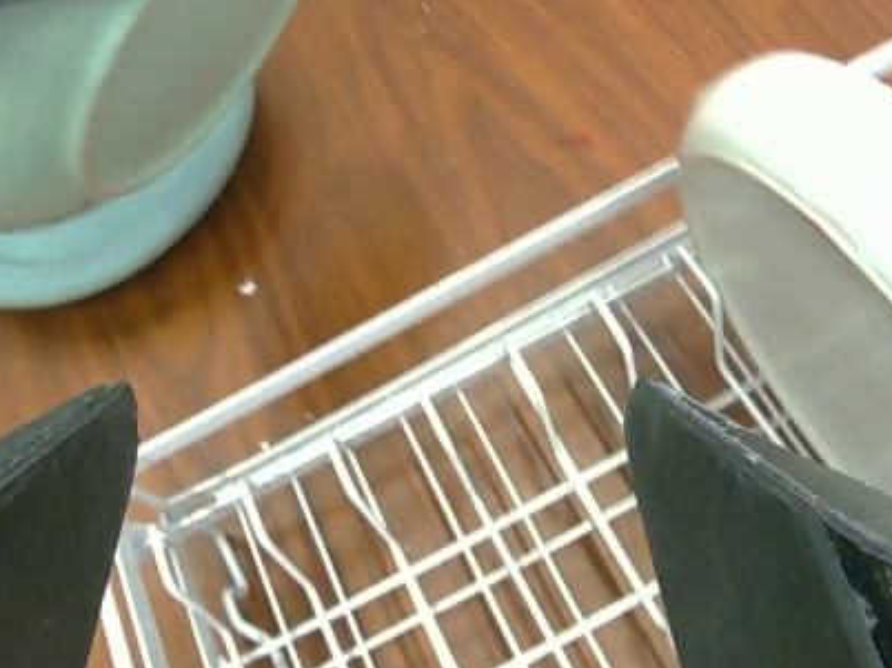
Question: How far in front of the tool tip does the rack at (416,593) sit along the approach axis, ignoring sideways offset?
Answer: 58 millimeters

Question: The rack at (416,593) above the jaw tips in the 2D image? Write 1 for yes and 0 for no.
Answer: 0

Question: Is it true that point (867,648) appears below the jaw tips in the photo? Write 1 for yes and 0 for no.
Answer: 1

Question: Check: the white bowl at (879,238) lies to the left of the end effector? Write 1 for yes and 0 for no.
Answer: 0

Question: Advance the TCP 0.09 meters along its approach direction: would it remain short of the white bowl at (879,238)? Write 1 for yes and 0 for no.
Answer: 0

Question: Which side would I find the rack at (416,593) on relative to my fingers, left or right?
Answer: right

